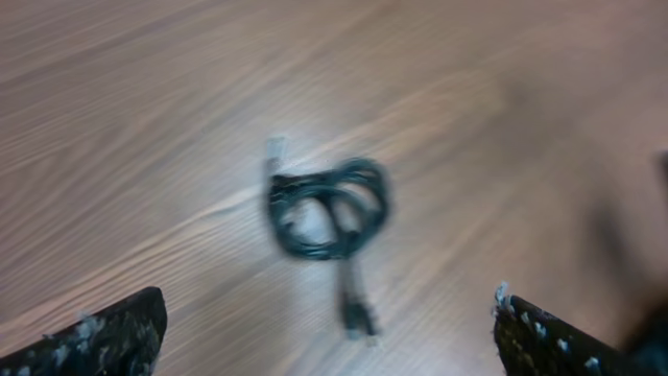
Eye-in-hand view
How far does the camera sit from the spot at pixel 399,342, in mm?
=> Approx. 344 mm.
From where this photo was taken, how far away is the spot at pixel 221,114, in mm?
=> Approx. 361 mm.
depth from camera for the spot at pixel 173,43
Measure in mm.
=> Approx. 368 mm.
